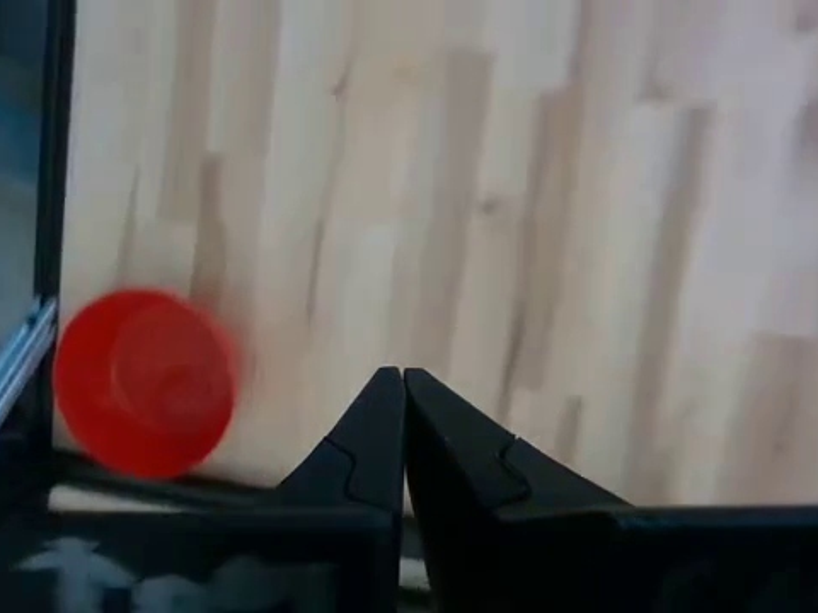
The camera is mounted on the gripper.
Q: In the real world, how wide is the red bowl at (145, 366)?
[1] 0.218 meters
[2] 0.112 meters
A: 2
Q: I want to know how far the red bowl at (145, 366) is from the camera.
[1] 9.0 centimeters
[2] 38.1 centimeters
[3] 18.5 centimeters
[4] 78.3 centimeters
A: 2
